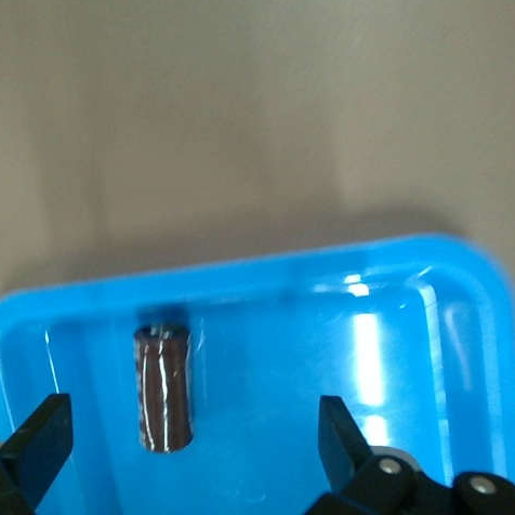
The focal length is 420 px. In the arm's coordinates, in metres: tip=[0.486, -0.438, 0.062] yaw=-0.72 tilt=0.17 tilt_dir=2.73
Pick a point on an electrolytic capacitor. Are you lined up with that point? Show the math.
Electrolytic capacitor: at (162, 387)
Going straight down, the gripper lands at: (222, 357)
Error right in the image ≈ -0.027 m
Error up in the image ≈ -0.007 m
Image right, in the arm's axes = (cos(yaw), sin(yaw)) = (cos(-0.72), sin(-0.72)) = (0.752, -0.659)
Image up, in the arm's axes = (-sin(yaw), cos(yaw)) = (0.659, 0.752)
Move = error right · image right + error up · image up = -0.027 · (0.752, -0.659) + (-0.007) · (0.659, 0.752) = (-0.025, 0.013) m
Goal = tip + move = (0.486, -0.438) + (-0.025, 0.013) = (0.461, -0.425) m
Length of the move = √((-0.025)² + 0.013²) = 0.028 m
Lined up (within 0.02 m)? 0.028 ≥ 0.02, so no
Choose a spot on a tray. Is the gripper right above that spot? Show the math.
Tray: at (413, 353)
Going straight down, the gripper lands at: (222, 357)
Error right in the image ≈ 0.098 m
Error up in the image ≈ 0.007 m
Image right, in the arm's axes = (cos(yaw), sin(yaw)) = (cos(-0.72), sin(-0.72)) = (0.752, -0.659)
Image up, in the arm's axes = (-sin(yaw), cos(yaw)) = (0.659, 0.752)
Move = error right · image right + error up · image up = 0.098 · (0.752, -0.659) + 0.007 · (0.659, 0.752) = (0.078, -0.059) m
Goal = tip + move = (0.486, -0.438) + (0.078, -0.059) = (0.564, -0.497) m
Length of the move = √(0.078² + (-0.059)²) = 0.098 m
Lined up (within 0.02 m)? 0.098 ≥ 0.02, so no
